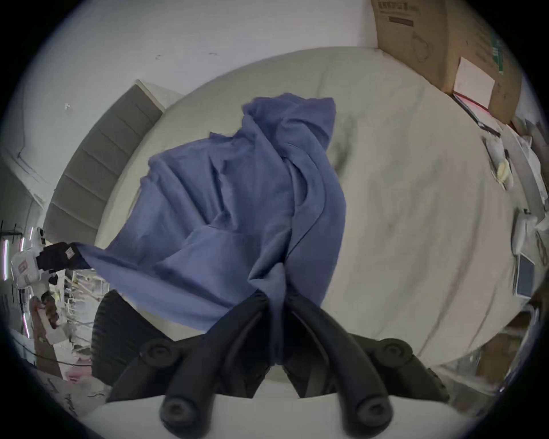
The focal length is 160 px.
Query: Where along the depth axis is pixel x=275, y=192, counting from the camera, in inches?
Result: 7.0 in
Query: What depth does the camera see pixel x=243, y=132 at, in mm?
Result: 244 mm
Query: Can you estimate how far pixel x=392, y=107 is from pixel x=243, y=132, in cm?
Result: 29.4 cm
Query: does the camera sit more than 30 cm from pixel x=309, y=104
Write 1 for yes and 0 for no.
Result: 0
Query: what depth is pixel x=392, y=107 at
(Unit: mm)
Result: 209 mm
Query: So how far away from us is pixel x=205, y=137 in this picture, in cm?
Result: 34.4 cm
